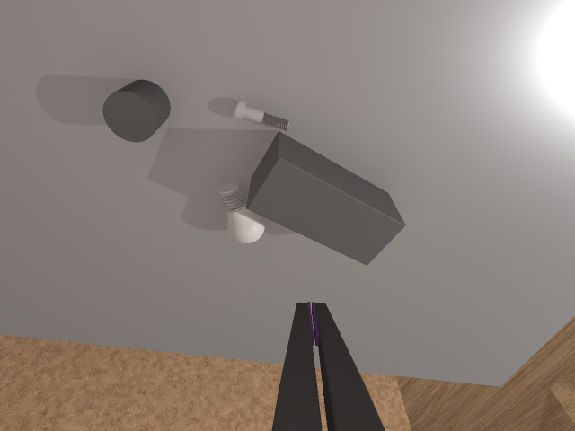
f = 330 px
how much distance between gripper fingers and the block
(in centimeters) No need to be exact.
10
How far must you still advance to be level with the bolt in centimeters? No need to be exact.
12
What forward advance puts the fingertips level with the bulb in centimeters? No need to be exact.
12
Which direction, left or right, aligns the end effector with the cylinder?
left
For this frame, decide whether the end effector is aligned with the bolt to within 5 centimeters.
no
from the fingertips, is the spot at pixel [314, 87] under 8.3 centimeters away
no
Which way should I jog the tool to line it up with the bulb, left or right?
left
